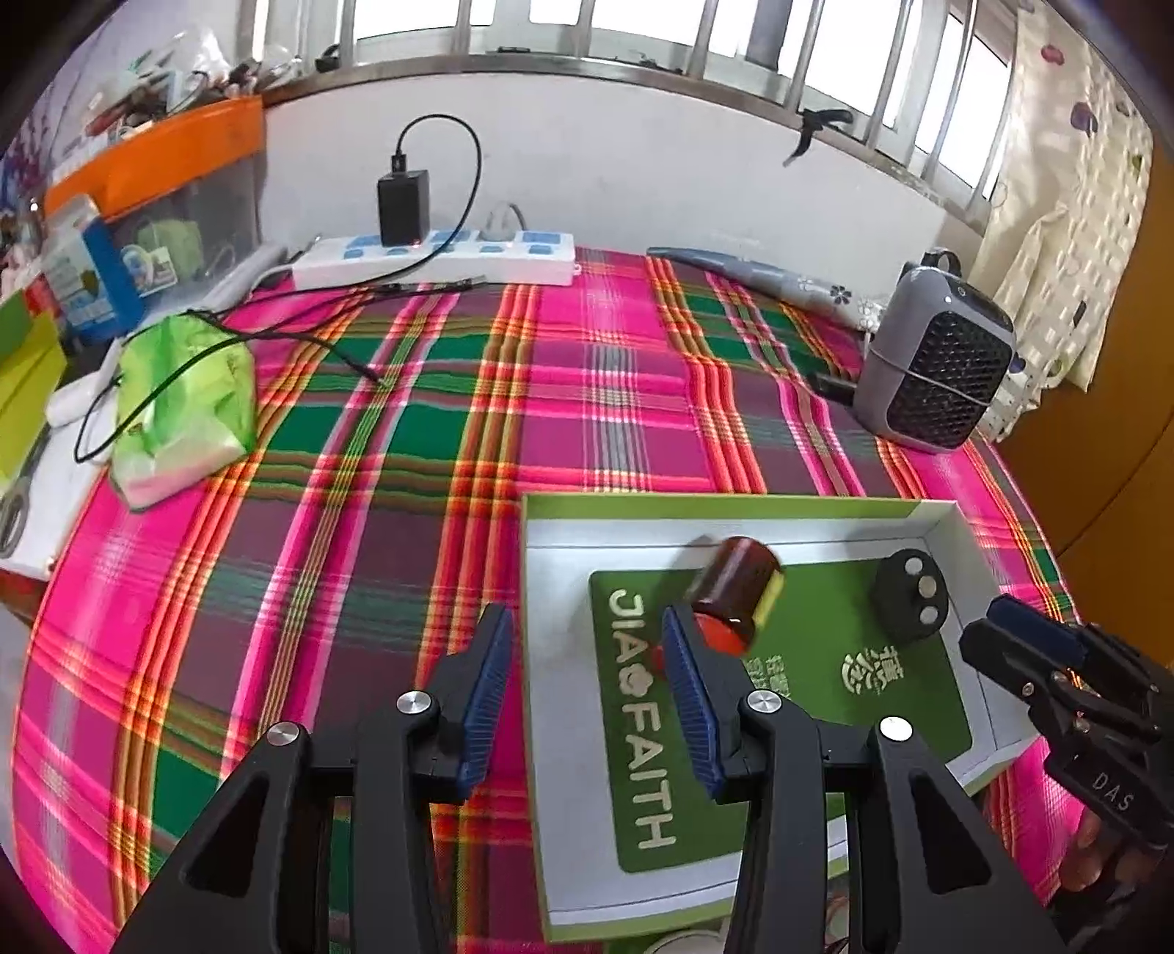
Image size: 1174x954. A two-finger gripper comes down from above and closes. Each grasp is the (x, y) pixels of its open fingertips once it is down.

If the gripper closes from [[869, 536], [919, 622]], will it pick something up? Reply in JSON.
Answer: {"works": false, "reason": "finger_hits_object"}

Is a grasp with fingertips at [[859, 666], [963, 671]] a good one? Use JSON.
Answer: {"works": false, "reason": "misses"}

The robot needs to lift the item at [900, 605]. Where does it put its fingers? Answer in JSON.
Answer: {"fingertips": [[854, 572], [946, 630]]}

